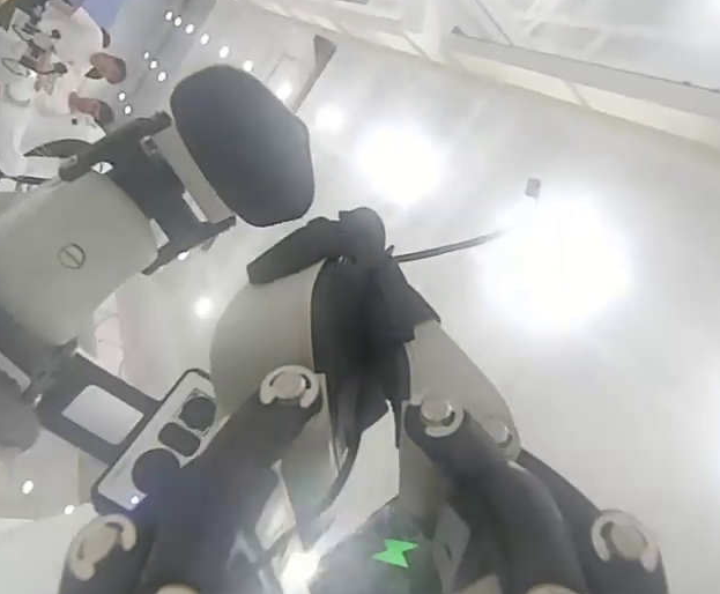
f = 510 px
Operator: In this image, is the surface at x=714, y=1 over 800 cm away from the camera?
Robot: No.
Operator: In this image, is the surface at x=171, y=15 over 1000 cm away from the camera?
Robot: No.
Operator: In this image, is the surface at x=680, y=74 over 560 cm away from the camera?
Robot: No.
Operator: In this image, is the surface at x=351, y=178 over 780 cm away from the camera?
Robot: No.
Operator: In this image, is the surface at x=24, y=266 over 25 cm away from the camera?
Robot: No.
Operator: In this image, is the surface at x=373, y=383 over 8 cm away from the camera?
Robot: Yes.
